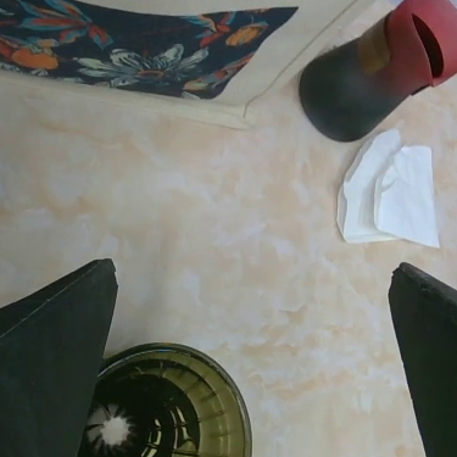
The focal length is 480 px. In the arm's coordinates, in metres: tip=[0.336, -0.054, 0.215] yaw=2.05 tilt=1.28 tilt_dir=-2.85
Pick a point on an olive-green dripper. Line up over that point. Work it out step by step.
Olive-green dripper: at (182, 450)
Going straight down, the gripper lands at: (97, 334)
Error right in the image ≈ 0.048 m
Error up in the image ≈ -0.068 m
Image right, in the arm's axes = (cos(yaw), sin(yaw)) = (cos(2.05), sin(2.05)) = (-0.461, 0.887)
Image up, in the arm's axes = (-sin(yaw), cos(yaw)) = (-0.887, -0.461)
Move = error right × image right + error up × image up = 0.048 × (-0.461, 0.887) + (-0.068) × (-0.887, -0.461) = (0.038, 0.074) m
Goal = tip + move = (0.336, -0.054) + (0.038, 0.074) = (0.374, 0.020) m
Length of the move = √(0.038² + 0.074²) = 0.083 m
Lined up before the move (within 0.02 m)? 0.083 ≥ 0.02, so no
